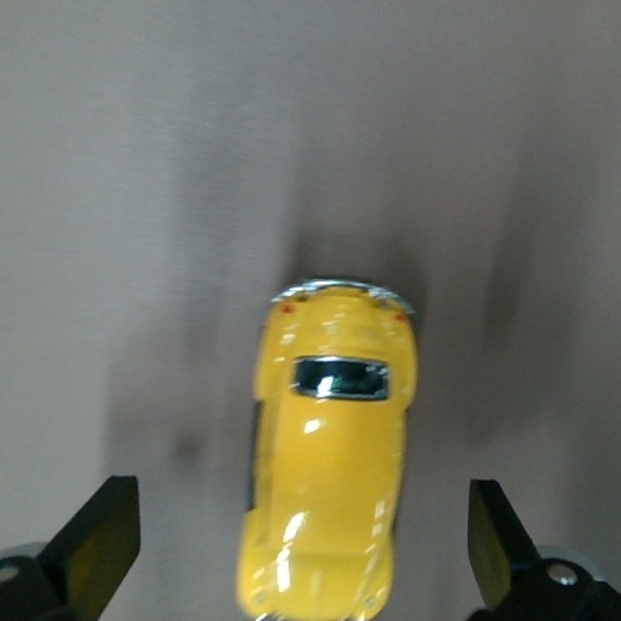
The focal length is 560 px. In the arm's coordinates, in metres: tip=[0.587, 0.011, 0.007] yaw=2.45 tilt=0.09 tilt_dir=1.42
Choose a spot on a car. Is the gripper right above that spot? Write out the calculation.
Car: at (329, 448)
Where the gripper would land: (305, 492)
Error right in the picture ≈ 0.007 m
Error up in the picture ≈ 0.023 m
Picture right, in the arm's axes = (cos(yaw), sin(yaw)) = (cos(2.45), sin(2.45)) = (-0.770, 0.638)
Picture up, in the arm's axes = (-sin(yaw), cos(yaw)) = (-0.638, -0.770)
Move = error right × picture right + error up × picture up = 0.007 × (-0.770, 0.638) + 0.023 × (-0.638, -0.770) = (-0.020, -0.013) m
Goal = tip + move = (0.587, 0.011) + (-0.020, -0.013) = (0.567, -0.002) m
Length of the move = √((-0.020)² + (-0.013)²) = 0.024 m
Lined up (within 0.02 m)? 0.024 ≥ 0.02, so no
